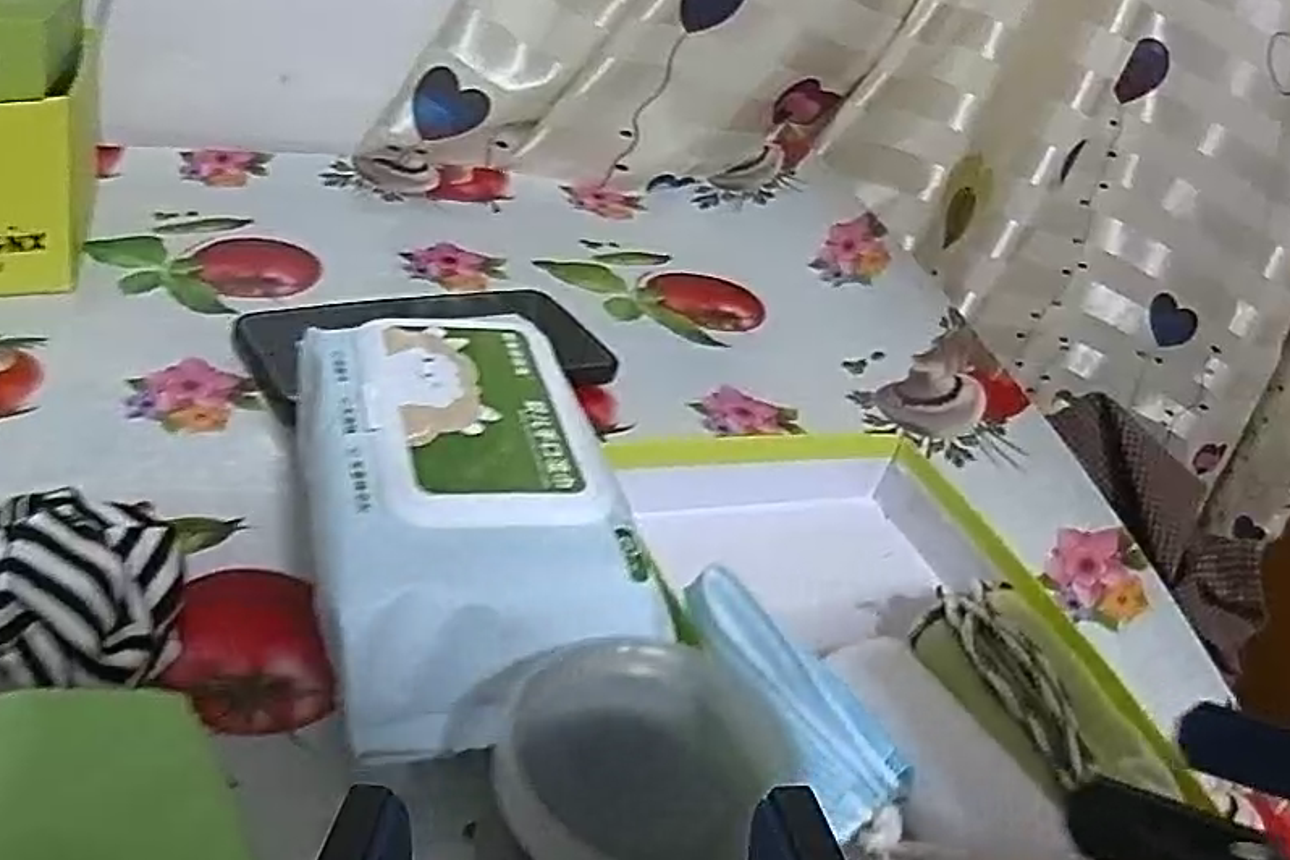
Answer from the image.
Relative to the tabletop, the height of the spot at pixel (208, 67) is 0.06 meters.
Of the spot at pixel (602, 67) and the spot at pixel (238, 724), the spot at pixel (602, 67) is higher.
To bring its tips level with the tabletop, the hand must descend 0.11 meters.
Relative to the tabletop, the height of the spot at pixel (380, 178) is 0.00 meters.
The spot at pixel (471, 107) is 0.05 meters above the tabletop.
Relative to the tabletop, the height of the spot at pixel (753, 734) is 0.06 meters.
